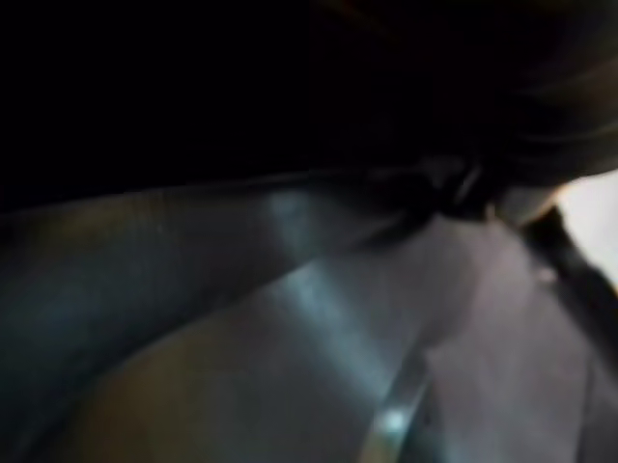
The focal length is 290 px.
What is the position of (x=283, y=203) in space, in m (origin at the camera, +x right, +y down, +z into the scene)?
(-0.008, -0.009, 0.070)

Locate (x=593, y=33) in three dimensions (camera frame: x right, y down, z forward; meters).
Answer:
(0.042, -0.032, 0.044)

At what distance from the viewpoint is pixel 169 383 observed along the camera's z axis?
0.156 feet

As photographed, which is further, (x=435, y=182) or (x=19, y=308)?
(x=435, y=182)

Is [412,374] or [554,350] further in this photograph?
[554,350]

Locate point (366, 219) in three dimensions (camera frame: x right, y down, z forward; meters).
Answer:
(0.013, -0.006, 0.080)

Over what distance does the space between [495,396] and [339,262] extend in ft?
0.19

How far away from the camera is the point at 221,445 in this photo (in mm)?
45

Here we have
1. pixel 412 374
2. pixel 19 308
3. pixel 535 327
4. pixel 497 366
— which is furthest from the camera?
pixel 535 327

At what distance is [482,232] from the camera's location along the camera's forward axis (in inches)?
4.65

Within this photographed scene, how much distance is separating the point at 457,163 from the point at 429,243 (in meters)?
0.03

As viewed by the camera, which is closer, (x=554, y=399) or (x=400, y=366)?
(x=400, y=366)

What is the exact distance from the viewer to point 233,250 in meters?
0.06

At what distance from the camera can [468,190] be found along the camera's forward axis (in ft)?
0.32

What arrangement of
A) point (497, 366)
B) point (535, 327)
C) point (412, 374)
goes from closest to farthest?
point (412, 374) < point (497, 366) < point (535, 327)

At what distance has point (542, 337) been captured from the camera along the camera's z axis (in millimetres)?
110

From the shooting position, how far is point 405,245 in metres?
0.08

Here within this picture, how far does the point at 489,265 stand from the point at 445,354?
1.96 inches

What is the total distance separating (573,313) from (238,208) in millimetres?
150

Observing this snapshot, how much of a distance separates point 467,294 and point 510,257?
0.142 ft

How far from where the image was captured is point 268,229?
67 mm

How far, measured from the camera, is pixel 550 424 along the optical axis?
0.09m

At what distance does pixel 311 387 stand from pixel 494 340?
69mm
